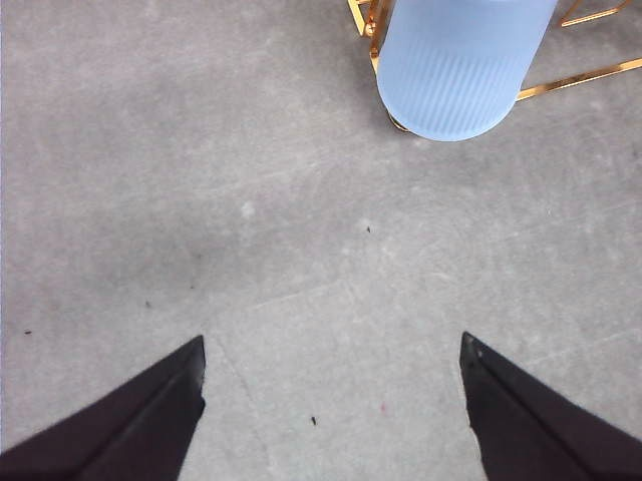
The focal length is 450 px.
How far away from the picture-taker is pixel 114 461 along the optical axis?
3.12 inches

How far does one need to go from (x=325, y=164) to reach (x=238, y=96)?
0.076 m

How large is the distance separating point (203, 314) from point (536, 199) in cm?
23.3

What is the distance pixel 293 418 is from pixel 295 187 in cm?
14.6

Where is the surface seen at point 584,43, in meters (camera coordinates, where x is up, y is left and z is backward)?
(0.141, -0.180, -0.329)

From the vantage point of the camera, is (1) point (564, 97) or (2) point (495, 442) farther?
(1) point (564, 97)

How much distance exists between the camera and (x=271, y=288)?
0.292m

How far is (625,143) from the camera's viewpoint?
31.9cm

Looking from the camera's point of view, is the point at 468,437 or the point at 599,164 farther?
the point at 599,164

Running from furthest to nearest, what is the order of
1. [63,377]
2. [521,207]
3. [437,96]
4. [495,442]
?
[521,207], [63,377], [437,96], [495,442]

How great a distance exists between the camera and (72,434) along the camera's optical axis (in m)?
0.079

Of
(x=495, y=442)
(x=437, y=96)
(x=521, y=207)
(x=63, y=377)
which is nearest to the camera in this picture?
(x=495, y=442)

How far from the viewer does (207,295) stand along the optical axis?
28.9 cm

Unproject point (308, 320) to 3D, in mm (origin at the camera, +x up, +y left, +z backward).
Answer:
(-51, 16, -290)

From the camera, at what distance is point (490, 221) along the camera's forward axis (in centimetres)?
30.6

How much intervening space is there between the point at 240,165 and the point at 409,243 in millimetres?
124

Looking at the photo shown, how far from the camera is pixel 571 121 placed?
0.320 metres

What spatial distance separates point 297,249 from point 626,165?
234 millimetres

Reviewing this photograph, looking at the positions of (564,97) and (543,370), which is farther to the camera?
(564,97)

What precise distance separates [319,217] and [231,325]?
0.291ft

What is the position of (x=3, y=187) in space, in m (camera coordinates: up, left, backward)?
(0.033, 0.211, -0.292)

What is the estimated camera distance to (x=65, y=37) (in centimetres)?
31.0

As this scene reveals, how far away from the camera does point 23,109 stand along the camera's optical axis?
11.82 inches
